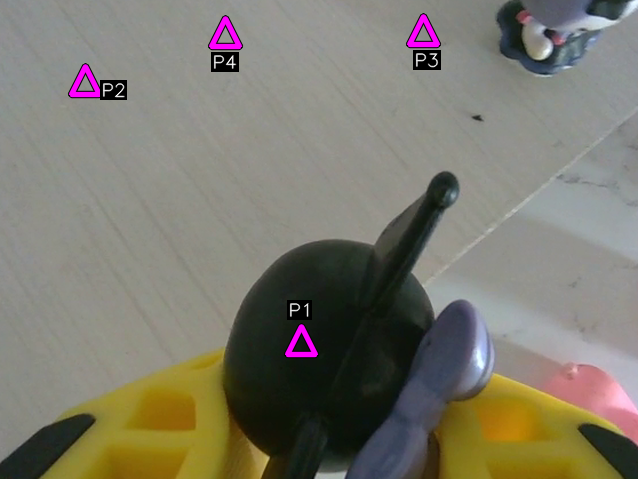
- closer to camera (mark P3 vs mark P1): Mark P1.
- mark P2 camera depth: 13.7 cm.
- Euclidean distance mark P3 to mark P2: 10.6 cm.
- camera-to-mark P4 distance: 14.0 cm.
